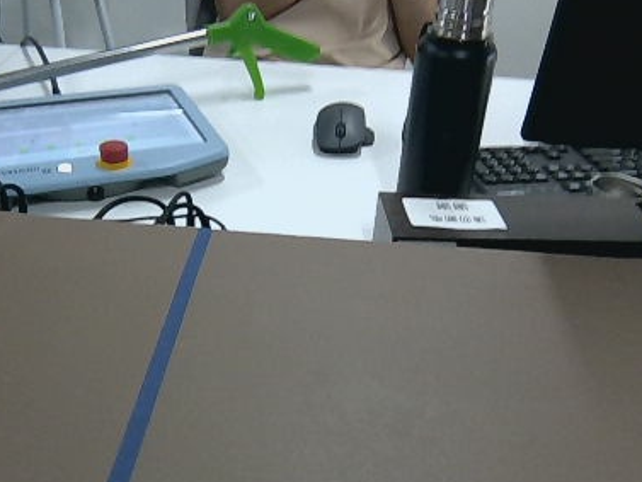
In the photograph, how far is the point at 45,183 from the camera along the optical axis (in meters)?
0.750

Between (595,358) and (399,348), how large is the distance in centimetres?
11.3

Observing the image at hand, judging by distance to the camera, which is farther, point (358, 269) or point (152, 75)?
point (152, 75)

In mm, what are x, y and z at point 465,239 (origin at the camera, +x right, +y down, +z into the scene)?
(115, -1, 636)

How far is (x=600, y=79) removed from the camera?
618mm

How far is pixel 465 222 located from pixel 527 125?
89mm

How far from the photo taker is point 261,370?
42.8 cm

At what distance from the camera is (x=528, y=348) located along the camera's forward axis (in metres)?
0.462

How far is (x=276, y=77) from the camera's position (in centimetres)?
114.3

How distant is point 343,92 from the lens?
1.105 metres

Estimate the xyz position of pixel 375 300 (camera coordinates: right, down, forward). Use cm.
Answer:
(3.4, 3.7, 49.2)

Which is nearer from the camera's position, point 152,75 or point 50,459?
point 50,459

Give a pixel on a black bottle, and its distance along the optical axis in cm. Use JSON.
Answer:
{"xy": [445, 92], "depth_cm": 69.0}

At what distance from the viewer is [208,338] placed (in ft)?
1.469

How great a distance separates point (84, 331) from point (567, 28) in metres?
0.407

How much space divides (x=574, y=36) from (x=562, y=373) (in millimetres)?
277

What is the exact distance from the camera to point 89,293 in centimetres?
47.7

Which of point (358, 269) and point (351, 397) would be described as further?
point (358, 269)
